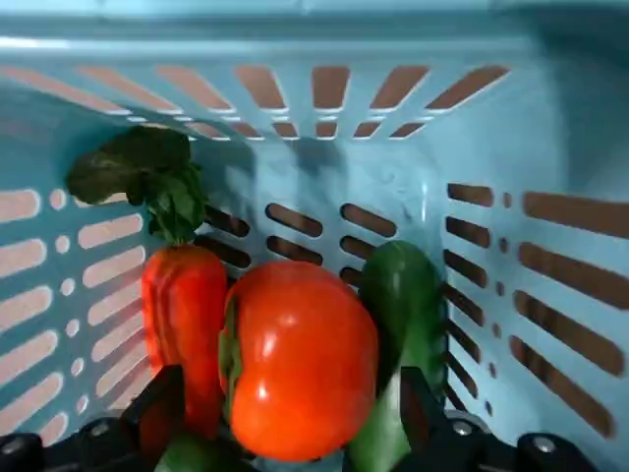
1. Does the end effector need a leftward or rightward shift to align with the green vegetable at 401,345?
Right.
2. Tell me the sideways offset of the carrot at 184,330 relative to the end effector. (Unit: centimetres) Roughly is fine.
5 cm to the left.
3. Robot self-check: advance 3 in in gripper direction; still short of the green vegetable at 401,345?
No.
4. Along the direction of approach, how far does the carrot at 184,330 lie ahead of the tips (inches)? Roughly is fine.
Around 1 in.
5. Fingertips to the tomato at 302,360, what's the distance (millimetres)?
Around 11 mm.
